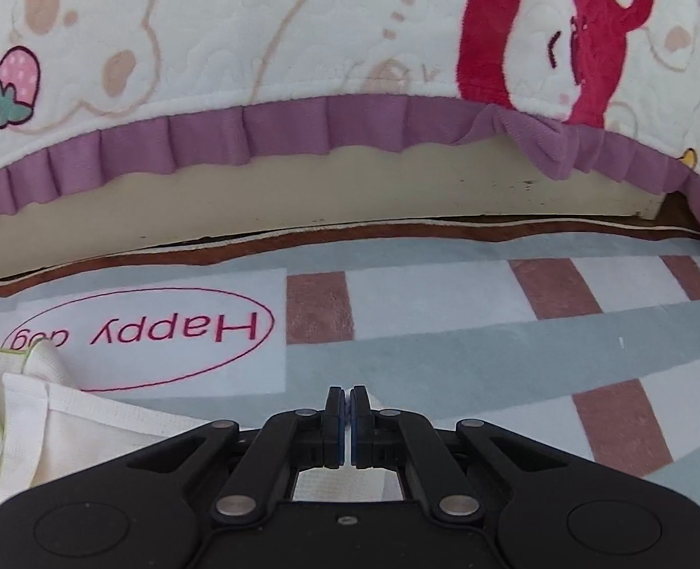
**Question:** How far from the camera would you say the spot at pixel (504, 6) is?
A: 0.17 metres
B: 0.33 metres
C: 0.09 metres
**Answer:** A

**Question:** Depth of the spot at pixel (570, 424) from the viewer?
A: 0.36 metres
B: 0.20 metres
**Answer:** B

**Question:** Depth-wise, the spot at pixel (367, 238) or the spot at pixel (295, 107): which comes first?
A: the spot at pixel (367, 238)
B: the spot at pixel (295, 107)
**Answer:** B

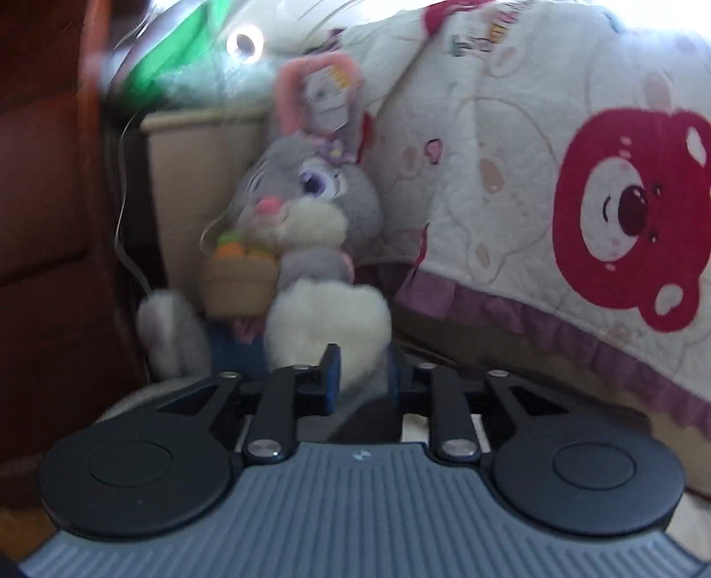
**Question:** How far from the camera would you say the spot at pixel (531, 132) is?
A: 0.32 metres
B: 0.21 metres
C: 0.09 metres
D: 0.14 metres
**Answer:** A

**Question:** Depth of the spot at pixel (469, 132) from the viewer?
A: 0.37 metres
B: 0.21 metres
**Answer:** A

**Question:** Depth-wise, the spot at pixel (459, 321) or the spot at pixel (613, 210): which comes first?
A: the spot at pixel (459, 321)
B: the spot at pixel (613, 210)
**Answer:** B

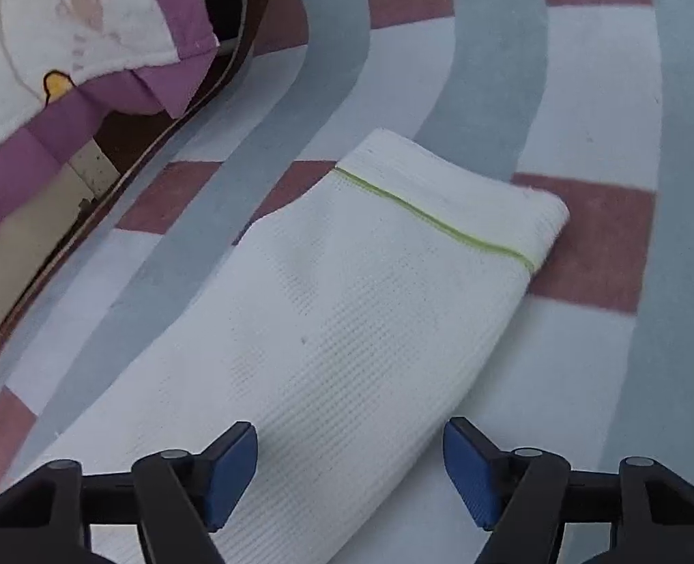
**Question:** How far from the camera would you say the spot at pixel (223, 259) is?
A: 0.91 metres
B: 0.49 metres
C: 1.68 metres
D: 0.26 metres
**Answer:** D

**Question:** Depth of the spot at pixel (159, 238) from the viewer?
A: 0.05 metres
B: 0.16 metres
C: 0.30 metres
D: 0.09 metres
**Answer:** C

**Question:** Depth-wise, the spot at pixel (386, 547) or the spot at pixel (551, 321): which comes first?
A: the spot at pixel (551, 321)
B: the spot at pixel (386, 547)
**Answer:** B

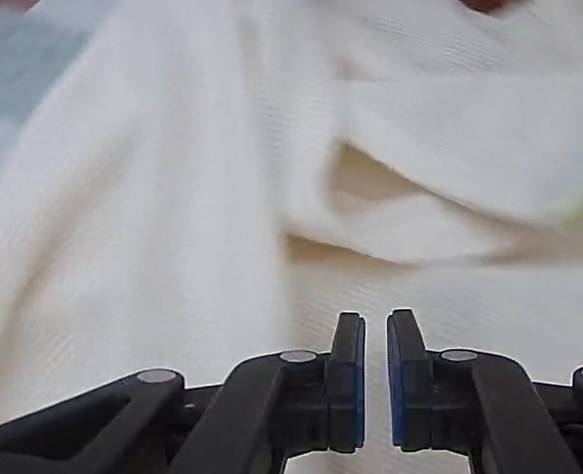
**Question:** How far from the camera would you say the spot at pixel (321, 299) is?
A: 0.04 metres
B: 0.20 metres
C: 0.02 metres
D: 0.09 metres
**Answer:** B

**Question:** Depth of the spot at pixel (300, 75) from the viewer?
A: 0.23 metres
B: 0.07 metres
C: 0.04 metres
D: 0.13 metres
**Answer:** A

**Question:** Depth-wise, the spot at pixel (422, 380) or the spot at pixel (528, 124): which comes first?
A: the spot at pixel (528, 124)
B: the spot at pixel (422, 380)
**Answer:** B

